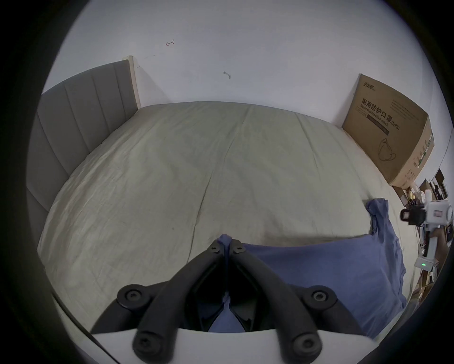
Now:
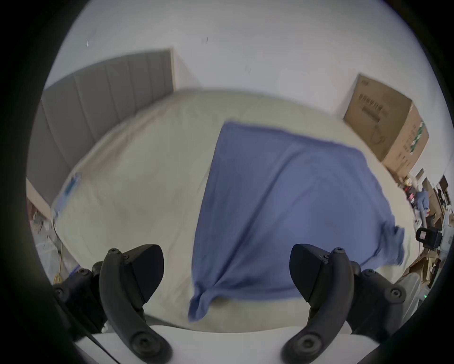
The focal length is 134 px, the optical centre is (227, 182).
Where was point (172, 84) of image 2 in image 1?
[135, 102]
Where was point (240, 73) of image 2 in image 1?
[217, 79]
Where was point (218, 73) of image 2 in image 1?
[189, 81]
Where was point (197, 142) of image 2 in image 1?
[146, 252]
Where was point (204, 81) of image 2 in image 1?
[173, 94]
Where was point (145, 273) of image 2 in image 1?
on the gripper
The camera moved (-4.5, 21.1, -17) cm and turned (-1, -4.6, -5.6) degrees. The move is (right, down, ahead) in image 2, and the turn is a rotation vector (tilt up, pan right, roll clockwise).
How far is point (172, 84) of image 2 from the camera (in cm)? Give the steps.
Match in image 1: (135, 102)
Lens distortion: too large to triangulate
Estimated depth ≈ 81.9 cm
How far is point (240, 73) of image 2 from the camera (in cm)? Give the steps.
Match in image 1: (217, 79)
Lens distortion: too large to triangulate
Estimated depth ≈ 78.6 cm
